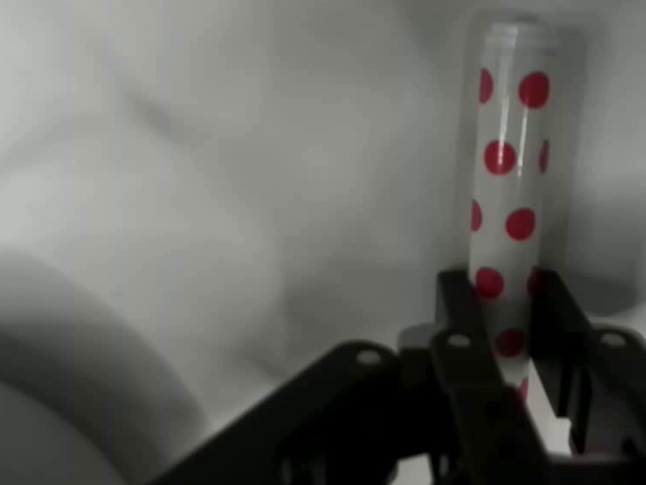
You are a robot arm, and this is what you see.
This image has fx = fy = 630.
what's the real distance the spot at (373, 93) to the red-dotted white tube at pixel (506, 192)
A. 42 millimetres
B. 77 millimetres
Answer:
A. 42 millimetres
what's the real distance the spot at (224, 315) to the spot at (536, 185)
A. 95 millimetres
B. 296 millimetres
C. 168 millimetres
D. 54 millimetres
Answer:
A. 95 millimetres
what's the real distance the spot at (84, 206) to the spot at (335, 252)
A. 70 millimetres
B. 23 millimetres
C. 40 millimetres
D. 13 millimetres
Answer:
A. 70 millimetres
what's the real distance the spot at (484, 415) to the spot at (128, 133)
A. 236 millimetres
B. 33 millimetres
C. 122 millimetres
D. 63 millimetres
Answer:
C. 122 millimetres
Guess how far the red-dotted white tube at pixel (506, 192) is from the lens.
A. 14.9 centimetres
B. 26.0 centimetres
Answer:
A. 14.9 centimetres
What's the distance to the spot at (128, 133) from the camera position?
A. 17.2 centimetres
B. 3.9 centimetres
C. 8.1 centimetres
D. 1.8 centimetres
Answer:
A. 17.2 centimetres
